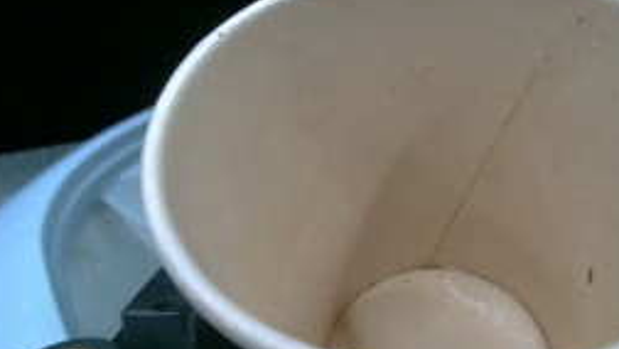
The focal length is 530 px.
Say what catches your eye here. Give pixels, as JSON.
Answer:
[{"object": "empty brown paper cup", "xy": [455, 215]}]

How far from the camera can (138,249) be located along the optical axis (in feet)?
0.682

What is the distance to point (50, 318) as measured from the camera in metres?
0.132

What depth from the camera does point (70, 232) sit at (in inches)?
6.55

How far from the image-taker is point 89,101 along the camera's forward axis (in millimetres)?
1407
